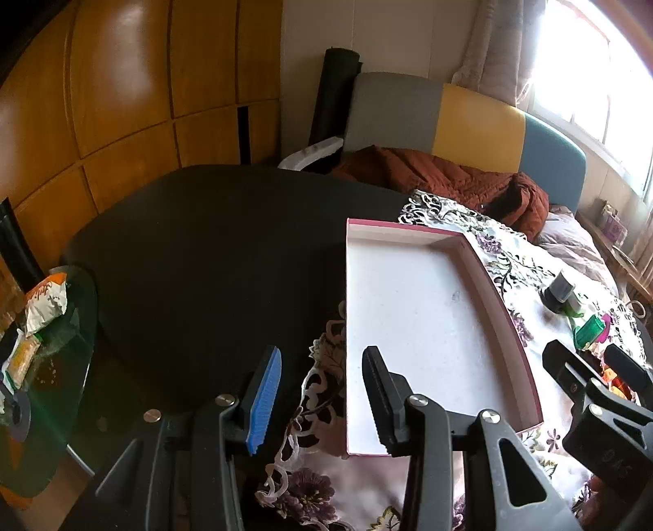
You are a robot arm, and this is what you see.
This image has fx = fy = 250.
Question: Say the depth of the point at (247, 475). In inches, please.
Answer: About 5.8 inches from the camera.

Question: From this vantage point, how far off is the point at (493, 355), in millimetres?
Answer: Roughly 217 millimetres from the viewpoint.

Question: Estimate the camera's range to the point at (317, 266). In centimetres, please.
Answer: Roughly 31.2 centimetres from the viewpoint.

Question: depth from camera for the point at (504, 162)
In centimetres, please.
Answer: The camera is 69.4 centimetres from the point at (504, 162).

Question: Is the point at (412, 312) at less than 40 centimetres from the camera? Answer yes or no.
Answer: Yes.

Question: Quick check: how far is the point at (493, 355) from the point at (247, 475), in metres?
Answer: ~0.262 metres

